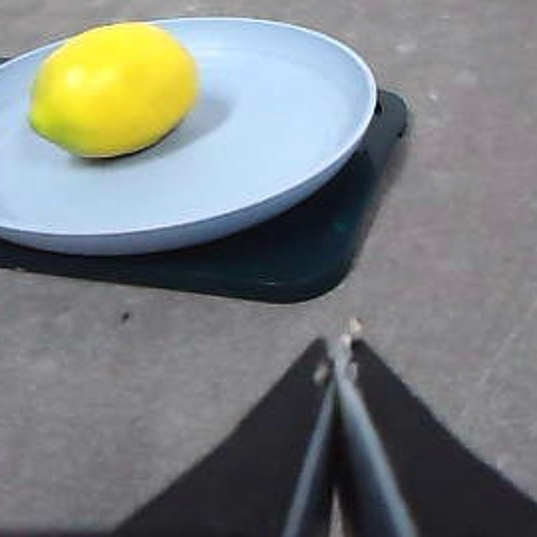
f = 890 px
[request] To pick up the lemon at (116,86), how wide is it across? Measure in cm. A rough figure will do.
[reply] Close to 7 cm.
